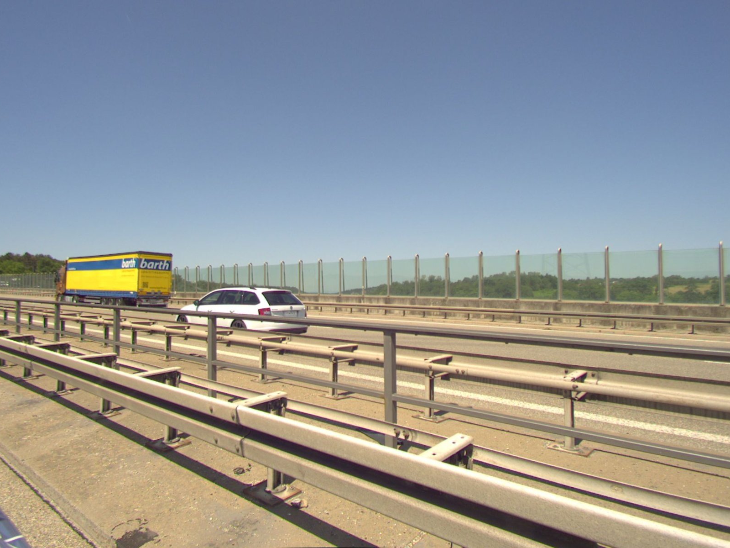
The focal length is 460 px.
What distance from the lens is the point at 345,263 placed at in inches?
1219

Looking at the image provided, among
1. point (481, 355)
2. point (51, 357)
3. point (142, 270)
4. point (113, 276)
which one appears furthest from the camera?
point (113, 276)

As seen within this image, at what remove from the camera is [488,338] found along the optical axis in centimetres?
1577

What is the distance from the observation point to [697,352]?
13.0 metres

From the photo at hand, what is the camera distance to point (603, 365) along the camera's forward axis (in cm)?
1000

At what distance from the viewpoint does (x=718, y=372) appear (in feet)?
30.1

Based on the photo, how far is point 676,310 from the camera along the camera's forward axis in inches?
773

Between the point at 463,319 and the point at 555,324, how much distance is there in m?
4.66

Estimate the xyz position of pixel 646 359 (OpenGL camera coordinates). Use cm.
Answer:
(652, -192, -1099)

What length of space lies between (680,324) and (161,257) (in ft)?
93.1

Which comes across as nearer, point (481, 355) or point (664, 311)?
point (481, 355)

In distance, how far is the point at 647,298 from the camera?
2026 cm

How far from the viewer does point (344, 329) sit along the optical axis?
9139 millimetres

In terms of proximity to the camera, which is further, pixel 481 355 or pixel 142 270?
pixel 142 270

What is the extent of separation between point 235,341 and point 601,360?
8.32m

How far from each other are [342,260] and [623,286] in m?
16.4

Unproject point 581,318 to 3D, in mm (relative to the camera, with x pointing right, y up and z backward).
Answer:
(9485, -1889, -20625)

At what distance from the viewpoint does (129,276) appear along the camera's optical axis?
3151 cm

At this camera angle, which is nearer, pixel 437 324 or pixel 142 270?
pixel 437 324

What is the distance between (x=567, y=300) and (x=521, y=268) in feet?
8.66

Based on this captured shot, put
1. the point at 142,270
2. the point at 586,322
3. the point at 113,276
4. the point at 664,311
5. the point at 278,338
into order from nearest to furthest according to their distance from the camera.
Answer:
the point at 278,338
the point at 664,311
the point at 586,322
the point at 142,270
the point at 113,276

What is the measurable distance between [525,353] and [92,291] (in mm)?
35037

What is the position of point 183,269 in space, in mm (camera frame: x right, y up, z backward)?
(-12590, 282, -30818)
